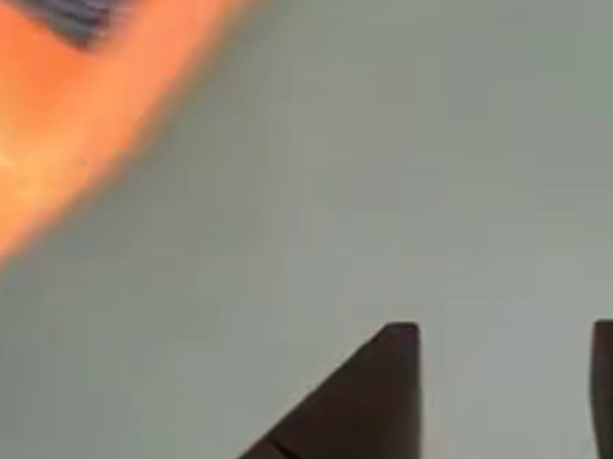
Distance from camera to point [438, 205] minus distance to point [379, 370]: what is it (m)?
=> 0.140 meters behind.
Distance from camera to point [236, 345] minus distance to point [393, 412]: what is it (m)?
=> 0.181 meters behind.
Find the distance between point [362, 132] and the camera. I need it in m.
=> Depth: 0.231 meters.
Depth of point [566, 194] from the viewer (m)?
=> I'd say 0.219 meters.
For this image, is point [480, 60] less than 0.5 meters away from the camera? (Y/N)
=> Y
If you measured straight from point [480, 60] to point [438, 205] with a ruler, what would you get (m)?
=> approx 0.039 meters
